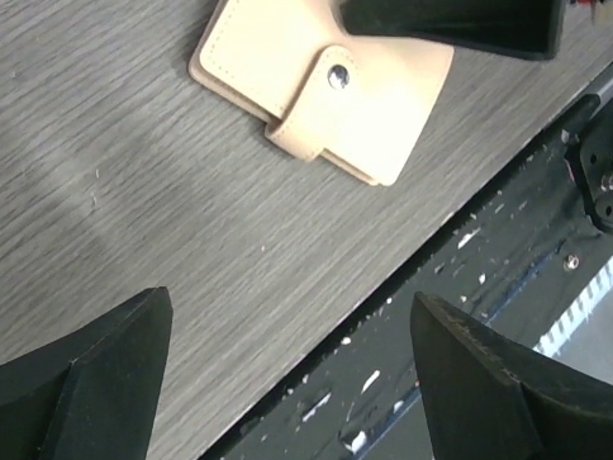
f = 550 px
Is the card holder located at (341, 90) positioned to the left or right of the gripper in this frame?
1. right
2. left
1
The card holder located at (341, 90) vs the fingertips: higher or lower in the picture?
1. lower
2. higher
2
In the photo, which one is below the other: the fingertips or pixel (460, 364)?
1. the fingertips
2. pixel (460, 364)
2
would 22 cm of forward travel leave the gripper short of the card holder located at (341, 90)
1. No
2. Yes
1
